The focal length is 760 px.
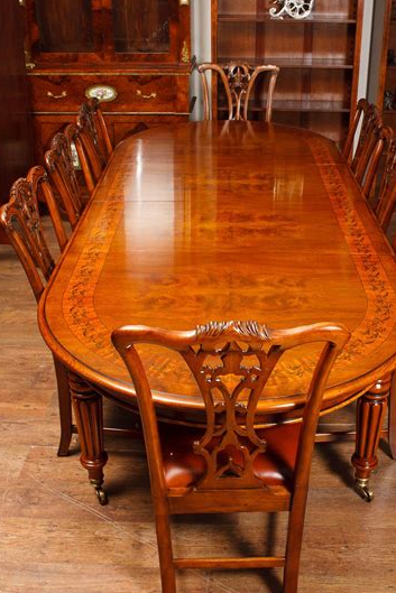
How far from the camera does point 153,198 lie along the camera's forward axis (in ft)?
8.88

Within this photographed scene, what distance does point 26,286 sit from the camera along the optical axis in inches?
146

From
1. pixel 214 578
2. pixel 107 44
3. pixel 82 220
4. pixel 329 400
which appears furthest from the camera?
pixel 107 44

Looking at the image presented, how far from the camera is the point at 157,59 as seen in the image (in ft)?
13.8

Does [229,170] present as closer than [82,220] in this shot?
No

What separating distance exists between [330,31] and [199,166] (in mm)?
2019

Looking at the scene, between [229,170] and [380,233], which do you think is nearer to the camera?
[380,233]

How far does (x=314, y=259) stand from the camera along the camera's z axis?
2217 mm

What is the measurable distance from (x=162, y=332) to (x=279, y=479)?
60 cm

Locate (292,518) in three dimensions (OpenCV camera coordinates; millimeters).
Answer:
(228, 536, 1840)

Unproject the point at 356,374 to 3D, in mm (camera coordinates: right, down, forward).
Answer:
(354, 176, 1697)

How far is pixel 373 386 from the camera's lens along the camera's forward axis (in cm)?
204

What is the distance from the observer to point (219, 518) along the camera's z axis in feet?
7.43

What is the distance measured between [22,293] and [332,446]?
69.3 inches

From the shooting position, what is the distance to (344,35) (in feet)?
15.0

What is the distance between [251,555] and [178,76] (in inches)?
112

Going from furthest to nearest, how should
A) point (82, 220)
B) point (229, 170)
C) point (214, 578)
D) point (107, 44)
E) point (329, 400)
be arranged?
1. point (107, 44)
2. point (229, 170)
3. point (82, 220)
4. point (214, 578)
5. point (329, 400)

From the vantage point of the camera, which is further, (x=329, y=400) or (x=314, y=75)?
(x=314, y=75)

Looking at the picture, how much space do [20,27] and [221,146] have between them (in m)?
1.50

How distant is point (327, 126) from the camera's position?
4.75 metres

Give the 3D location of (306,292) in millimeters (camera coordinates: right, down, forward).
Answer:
(289, -12, 2016)

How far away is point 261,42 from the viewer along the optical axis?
15.2 feet

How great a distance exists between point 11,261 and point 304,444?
2.65m
